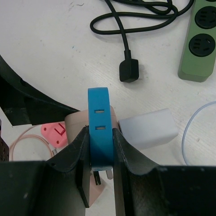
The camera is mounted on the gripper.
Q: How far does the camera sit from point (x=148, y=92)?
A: Around 30.8cm.
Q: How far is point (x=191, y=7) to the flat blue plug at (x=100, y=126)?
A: Around 29.9cm.
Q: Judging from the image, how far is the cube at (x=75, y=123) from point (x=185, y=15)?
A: Around 27.4cm.
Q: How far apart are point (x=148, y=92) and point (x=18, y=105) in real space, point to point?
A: Around 21.4cm.
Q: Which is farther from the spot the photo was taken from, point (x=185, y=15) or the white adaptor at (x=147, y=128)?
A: Point (x=185, y=15).
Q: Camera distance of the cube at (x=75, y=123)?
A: Around 18.6cm.
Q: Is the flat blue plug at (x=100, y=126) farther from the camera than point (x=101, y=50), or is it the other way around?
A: Point (x=101, y=50).
